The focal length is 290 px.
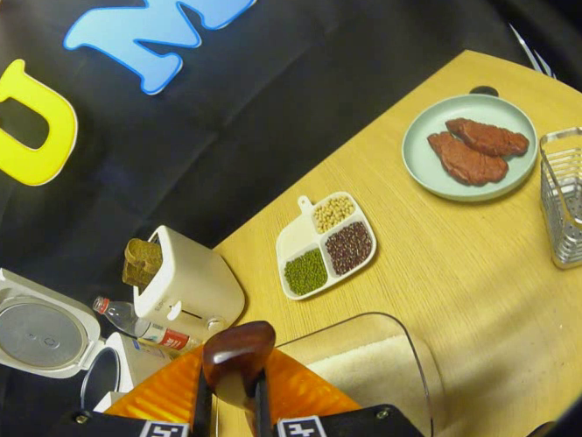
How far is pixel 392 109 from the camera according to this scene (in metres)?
0.516

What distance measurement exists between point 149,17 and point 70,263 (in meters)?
0.788

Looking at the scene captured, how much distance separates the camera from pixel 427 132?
39.7 centimetres

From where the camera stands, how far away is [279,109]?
570 mm

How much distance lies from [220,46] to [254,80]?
10.9 centimetres

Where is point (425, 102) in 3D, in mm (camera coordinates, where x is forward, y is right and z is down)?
(454, 268, -244)

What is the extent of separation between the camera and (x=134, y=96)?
1.582ft

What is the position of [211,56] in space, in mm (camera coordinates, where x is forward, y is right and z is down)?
(475, -140, -377)

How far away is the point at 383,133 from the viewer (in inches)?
19.64

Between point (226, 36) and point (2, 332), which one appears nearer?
point (2, 332)

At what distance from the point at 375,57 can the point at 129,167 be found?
2.084ft

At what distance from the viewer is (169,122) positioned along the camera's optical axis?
1.755 feet

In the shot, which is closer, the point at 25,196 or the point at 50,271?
the point at 25,196

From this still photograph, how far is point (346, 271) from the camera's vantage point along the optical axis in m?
0.382

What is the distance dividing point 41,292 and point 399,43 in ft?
3.062

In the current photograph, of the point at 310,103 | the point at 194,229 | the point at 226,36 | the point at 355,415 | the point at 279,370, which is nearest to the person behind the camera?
the point at 355,415

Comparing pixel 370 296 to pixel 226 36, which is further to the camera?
pixel 226 36

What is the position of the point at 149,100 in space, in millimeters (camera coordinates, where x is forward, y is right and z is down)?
(496, -282, -289)

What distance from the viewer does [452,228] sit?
1.026ft

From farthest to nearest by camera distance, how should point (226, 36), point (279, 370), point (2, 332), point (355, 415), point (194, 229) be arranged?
point (194, 229) > point (226, 36) > point (2, 332) > point (279, 370) > point (355, 415)

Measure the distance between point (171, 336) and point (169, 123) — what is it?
1.618 ft

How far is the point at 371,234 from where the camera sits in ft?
1.261

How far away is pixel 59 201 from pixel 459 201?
846 mm
